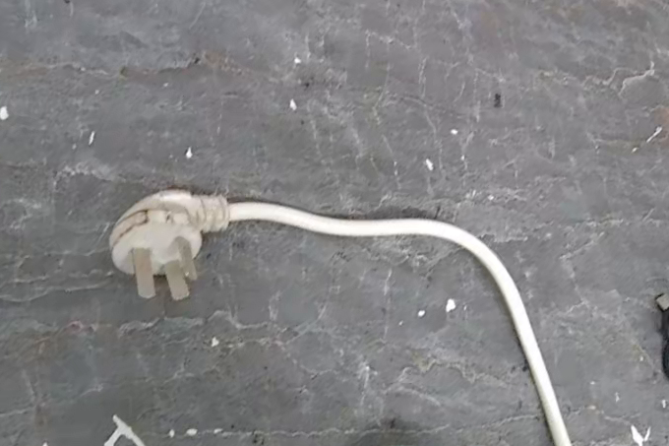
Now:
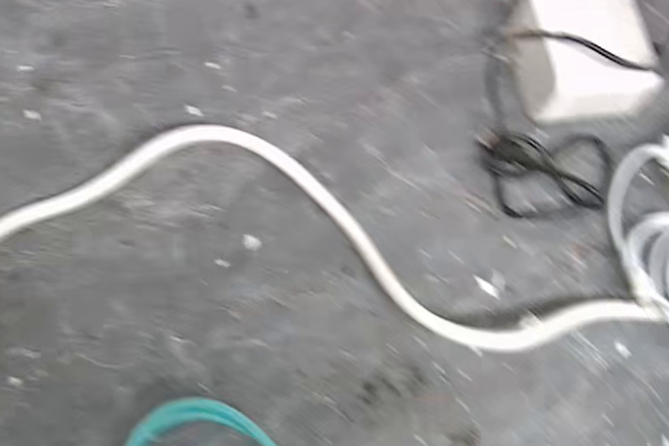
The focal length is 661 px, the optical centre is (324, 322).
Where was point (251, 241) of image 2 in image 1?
[450, 305]
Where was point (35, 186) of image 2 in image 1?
[280, 170]
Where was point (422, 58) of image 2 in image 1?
[626, 207]
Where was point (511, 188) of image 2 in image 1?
out of view
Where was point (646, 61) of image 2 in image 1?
out of view
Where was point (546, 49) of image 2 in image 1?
out of view
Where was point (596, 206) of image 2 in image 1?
out of view
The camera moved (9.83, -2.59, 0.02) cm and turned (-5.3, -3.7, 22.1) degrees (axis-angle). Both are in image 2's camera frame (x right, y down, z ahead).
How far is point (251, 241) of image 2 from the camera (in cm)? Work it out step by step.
Same point in image 1: (450, 305)
Lens distortion: small
Corrected for the turn = (450, 305) rotated by (5.3, 3.7, -22.1) degrees = (467, 189)
Parallax in x = 467 - 251 = 216 px
Pixels from centre = 467 - 324 = 143 px
Depth = (focal length * move right - pixels from centre * move ahead) / parallax = (661 * 9.83 - 143 * 0.02) / 216 = (6497.63 - 2.86) / 216 = 6494.77 / 216 = 30.1 cm
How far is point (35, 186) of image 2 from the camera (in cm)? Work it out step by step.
Same point in image 1: (280, 170)
Lens distortion: small, but non-square pixels can throw off triangulation
Depth ≈ 29.1 cm
